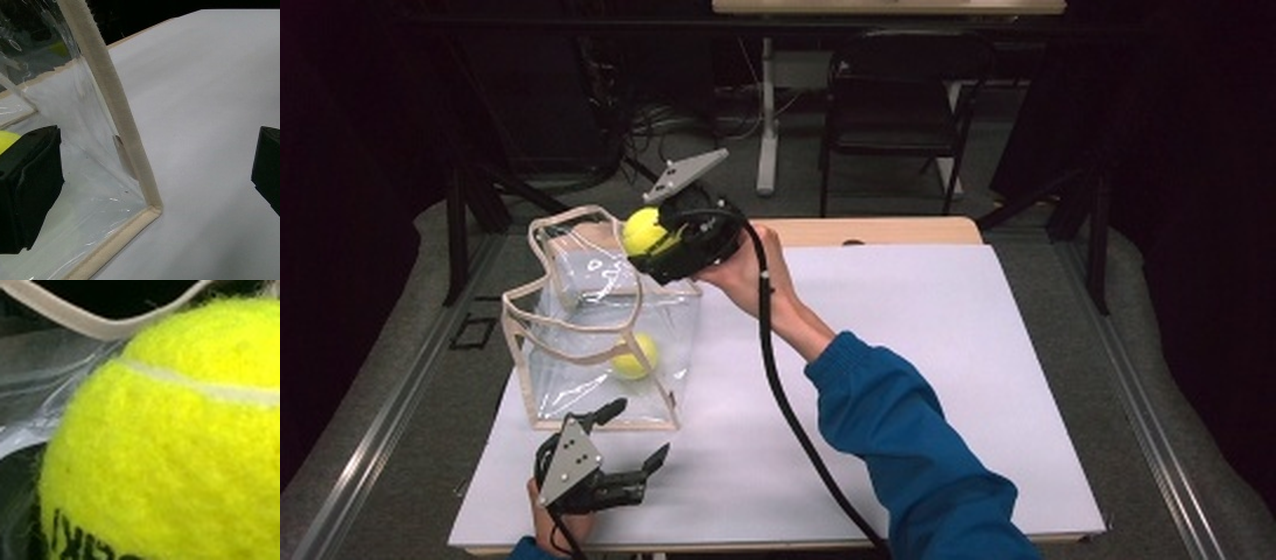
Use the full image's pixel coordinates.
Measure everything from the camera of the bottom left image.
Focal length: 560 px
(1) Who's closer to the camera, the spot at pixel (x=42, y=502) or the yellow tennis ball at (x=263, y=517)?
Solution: The nearer one is the yellow tennis ball at (x=263, y=517).
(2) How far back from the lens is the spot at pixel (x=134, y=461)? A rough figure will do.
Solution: Estimated at 7 centimetres.
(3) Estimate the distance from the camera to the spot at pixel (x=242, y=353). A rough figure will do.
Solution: 7 centimetres or so.
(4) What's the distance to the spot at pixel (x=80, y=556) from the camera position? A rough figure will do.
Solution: Approximately 7 centimetres.
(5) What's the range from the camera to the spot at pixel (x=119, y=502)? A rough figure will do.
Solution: The depth is 7 centimetres.
